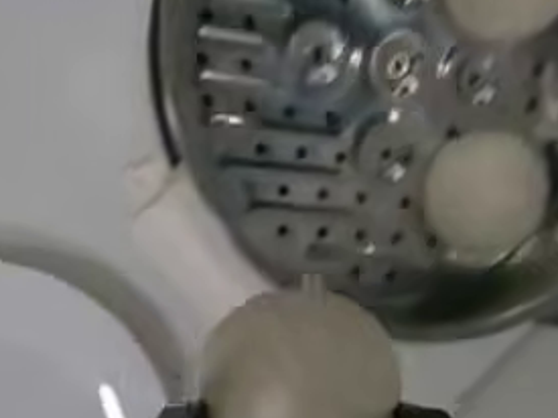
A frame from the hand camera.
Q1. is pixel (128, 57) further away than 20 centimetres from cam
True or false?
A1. true

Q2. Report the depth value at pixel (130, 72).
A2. 51.2 centimetres

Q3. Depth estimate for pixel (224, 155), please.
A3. 38.8 centimetres

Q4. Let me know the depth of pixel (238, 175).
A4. 39.2 centimetres

